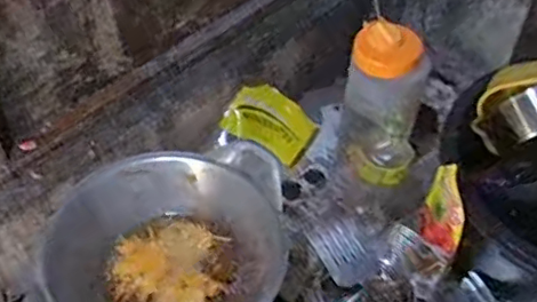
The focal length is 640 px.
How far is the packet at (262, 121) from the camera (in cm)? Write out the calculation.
Opposite edges: (229, 102), (311, 143)
Real size ≈ 16.8 cm
Size in pixels = √((311 - 229)² + (143 - 102)²) = 92 px
Depth = focal length × real size / size in pixels = 640 × 16.8 / 92 = 116.9 cm
